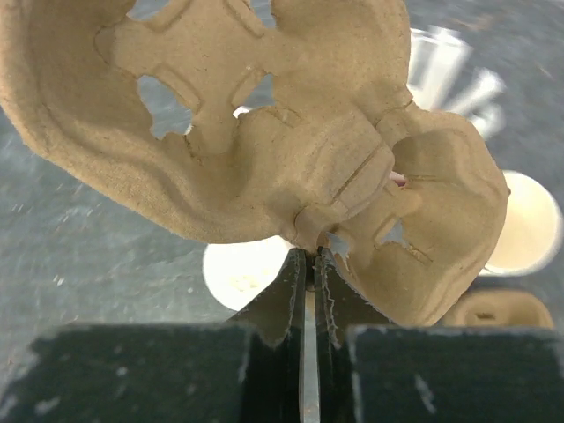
Quick one: depth of the spot at pixel x=543, y=218 (cm)? Answer in a sentence. In this image, the depth of the spot at pixel x=543, y=218 is roughly 30.2 cm.
Where along the depth axis is the spot at pixel x=181, y=289, counting from the camera (cm)? Answer in a sentence. From the lens, the spot at pixel x=181, y=289 is about 48.2 cm away.
distance from camera to the spot at pixel x=504, y=147 (cm)? Answer in a sentence. The spot at pixel x=504, y=147 lies at roughly 47.8 cm from the camera.
